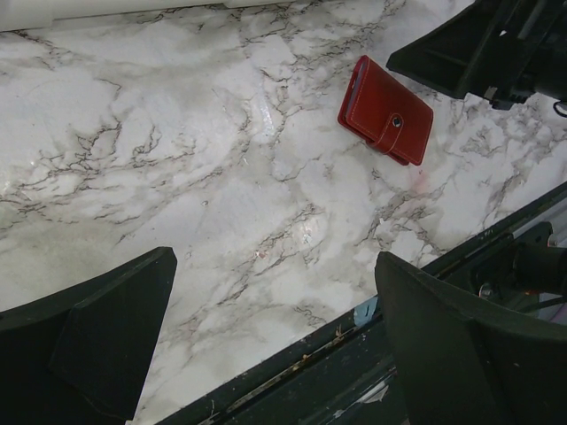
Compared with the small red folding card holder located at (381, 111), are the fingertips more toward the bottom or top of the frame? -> bottom
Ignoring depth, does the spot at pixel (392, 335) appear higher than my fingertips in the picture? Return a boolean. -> false
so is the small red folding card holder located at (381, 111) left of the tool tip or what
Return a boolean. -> false
